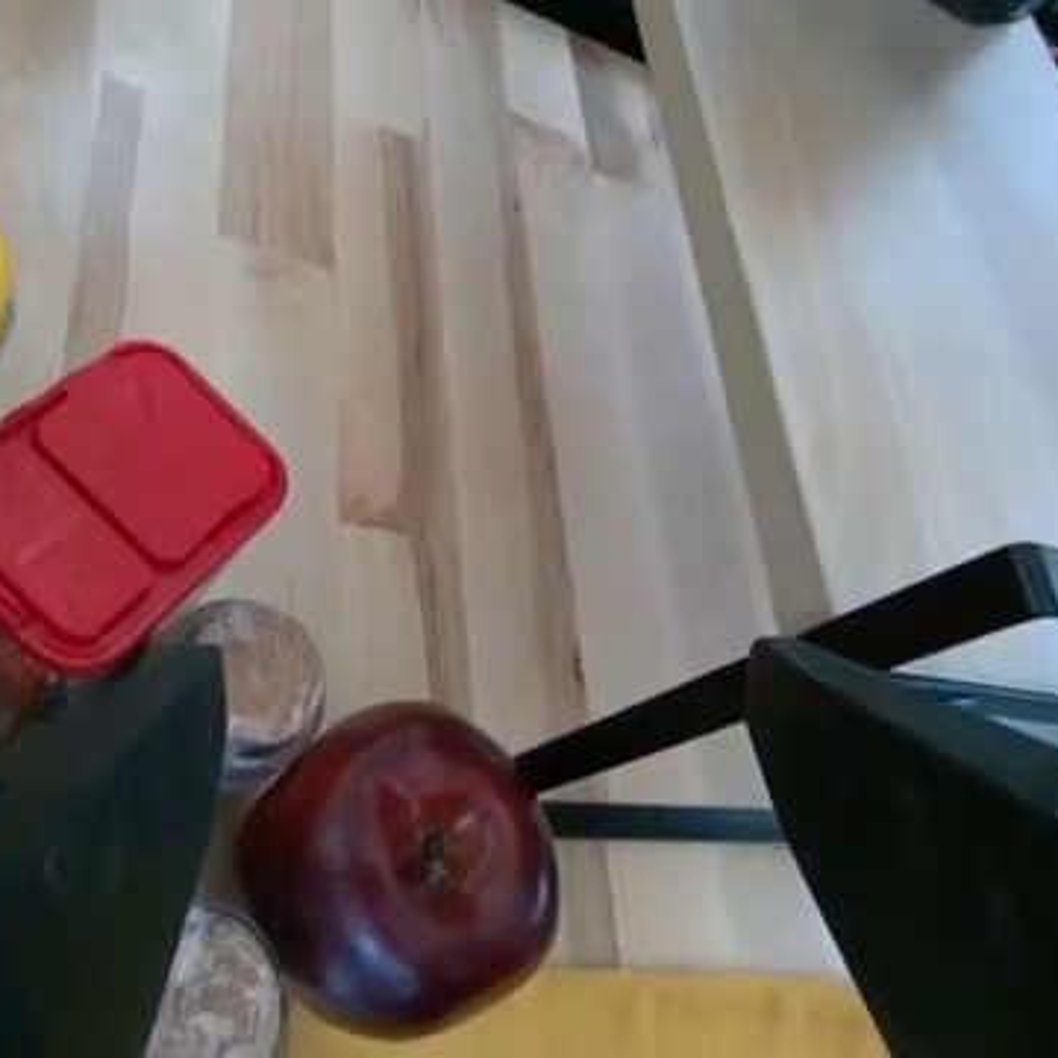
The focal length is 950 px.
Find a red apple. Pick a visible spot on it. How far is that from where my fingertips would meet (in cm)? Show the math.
Where the fingertips would meet: pixel (486, 685), depth ≈ 10.9 cm
Red apple: pixel (401, 883), depth ≈ 18.5 cm
Forward = object depth - fingertip depth = 18.5 - 10.9 = 7.6 cm
Right of the fingertips ≈ -0.9 cm
Down from the fingertips ≈ 5.1 cm
Straight-line distance = √(forward² + right² + down²) = √(7.6² + (-0.9)² + 5.1²) = 9.2 cm
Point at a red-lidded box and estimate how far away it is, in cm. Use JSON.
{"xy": [92, 509], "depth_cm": 17.6}
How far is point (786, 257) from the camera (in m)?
0.20
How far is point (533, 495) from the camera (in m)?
0.34
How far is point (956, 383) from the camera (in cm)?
20.9
